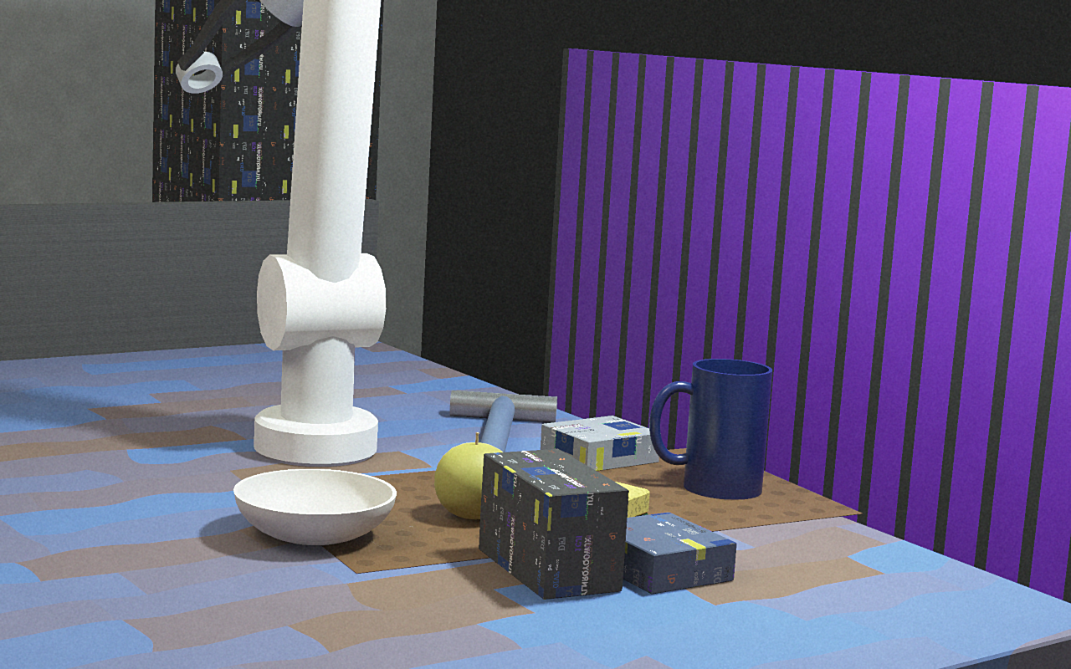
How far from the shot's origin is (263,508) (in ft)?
4.135

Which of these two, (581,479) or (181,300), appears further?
(181,300)

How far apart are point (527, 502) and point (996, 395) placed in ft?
2.185

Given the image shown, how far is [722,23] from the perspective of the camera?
16.559ft

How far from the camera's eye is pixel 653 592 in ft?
4.029

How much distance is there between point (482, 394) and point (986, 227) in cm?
54.0

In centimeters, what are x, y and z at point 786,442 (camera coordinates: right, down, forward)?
(29.3, 12.6, 194.3)

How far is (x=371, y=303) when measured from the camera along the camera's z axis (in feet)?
4.990

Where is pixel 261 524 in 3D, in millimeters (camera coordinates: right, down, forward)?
(-209, 145, 1271)

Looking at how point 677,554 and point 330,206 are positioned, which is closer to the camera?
point 677,554

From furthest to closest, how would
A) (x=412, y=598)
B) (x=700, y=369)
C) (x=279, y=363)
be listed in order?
1. (x=279, y=363)
2. (x=700, y=369)
3. (x=412, y=598)

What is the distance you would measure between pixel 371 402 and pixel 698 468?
0.432m

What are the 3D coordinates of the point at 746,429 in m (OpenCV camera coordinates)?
(0.187, 0.084, 1.477)

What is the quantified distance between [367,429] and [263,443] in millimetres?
95

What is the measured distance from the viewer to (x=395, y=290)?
585.1 cm

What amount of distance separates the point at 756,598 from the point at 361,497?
0.336 m

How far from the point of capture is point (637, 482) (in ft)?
5.011

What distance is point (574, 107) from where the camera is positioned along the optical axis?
224.6 cm

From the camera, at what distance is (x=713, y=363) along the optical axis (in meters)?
1.530

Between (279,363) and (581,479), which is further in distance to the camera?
(279,363)

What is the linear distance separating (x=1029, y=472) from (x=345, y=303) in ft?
2.293

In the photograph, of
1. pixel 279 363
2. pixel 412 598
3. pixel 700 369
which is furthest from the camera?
pixel 279 363

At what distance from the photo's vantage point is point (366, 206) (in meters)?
2.108
